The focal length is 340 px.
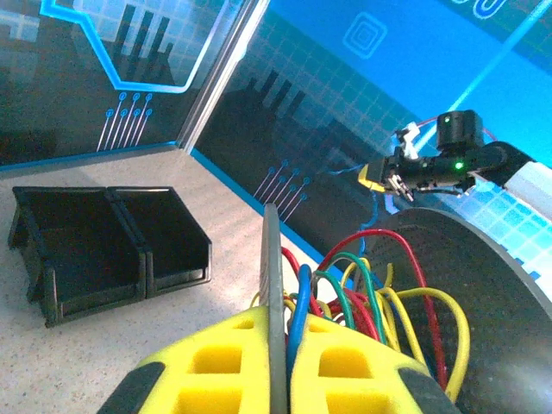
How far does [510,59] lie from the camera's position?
64.3cm

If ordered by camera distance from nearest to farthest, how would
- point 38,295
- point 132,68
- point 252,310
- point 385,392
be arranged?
point 385,392, point 252,310, point 38,295, point 132,68

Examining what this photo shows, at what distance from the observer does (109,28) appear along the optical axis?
1.796ft

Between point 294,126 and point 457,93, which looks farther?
point 294,126

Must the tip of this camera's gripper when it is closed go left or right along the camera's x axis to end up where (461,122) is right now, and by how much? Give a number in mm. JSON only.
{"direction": "right", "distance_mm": 310}

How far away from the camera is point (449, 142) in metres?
0.56

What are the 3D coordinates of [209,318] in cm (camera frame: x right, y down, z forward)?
(-10.7, 17.9, 53.4)

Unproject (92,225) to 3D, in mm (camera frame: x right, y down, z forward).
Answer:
(-288, 30, 524)

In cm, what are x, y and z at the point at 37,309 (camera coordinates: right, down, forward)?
(-29.0, 12.5, 40.3)

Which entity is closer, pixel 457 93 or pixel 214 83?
pixel 457 93

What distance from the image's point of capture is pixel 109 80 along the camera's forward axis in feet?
2.02

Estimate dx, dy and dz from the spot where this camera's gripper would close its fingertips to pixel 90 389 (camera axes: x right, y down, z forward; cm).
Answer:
(-20.9, 17.0, 27.8)

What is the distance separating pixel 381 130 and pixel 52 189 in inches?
25.58

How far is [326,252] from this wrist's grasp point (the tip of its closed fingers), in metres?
0.82

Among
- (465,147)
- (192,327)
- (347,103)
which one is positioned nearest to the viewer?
(192,327)

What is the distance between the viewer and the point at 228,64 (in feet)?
2.75

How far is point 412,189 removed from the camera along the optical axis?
625 millimetres

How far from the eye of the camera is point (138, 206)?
1.894 feet

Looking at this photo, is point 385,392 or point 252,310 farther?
point 252,310

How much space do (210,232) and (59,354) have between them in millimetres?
360

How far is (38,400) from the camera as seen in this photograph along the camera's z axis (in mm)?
340

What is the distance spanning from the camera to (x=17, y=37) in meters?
0.45

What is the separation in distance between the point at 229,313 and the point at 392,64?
0.61 meters

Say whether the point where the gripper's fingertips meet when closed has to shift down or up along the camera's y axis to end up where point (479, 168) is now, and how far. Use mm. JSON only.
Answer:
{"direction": "up", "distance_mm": 92}

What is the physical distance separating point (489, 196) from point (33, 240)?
818 millimetres

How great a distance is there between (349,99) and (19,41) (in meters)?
0.61

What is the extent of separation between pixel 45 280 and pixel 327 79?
67.8cm
